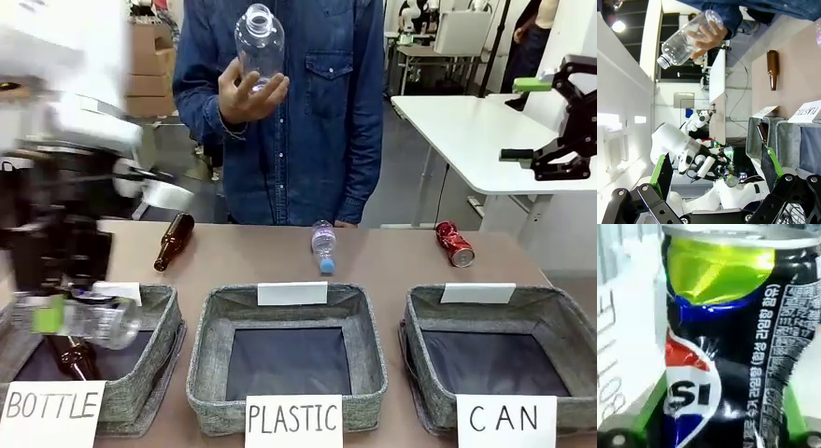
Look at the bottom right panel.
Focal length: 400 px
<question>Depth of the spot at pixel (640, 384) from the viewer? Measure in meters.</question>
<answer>About 0.360 meters.</answer>
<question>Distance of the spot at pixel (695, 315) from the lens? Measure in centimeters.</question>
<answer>About 10.6 centimeters.</answer>
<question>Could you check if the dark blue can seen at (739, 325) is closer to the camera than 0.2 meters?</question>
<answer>Yes.</answer>
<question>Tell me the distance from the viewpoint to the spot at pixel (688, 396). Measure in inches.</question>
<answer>About 4.6 inches.</answer>
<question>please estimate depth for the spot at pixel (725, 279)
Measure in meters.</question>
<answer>About 0.102 meters.</answer>
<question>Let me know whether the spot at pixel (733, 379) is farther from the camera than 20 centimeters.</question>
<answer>No.</answer>
